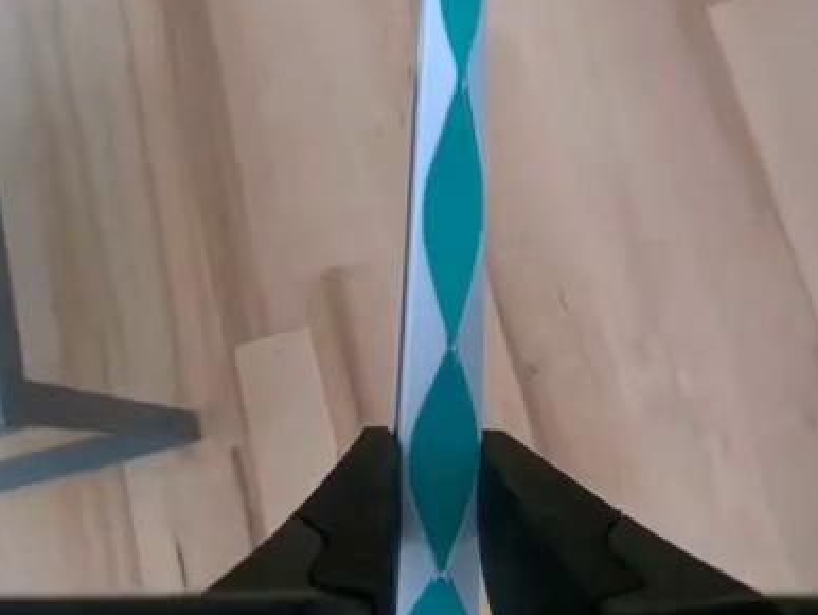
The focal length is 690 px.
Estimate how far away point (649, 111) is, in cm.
33.7
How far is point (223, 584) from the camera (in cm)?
6.2
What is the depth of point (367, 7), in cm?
37.0
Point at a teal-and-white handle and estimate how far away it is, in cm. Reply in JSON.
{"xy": [439, 416], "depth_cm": 9.7}
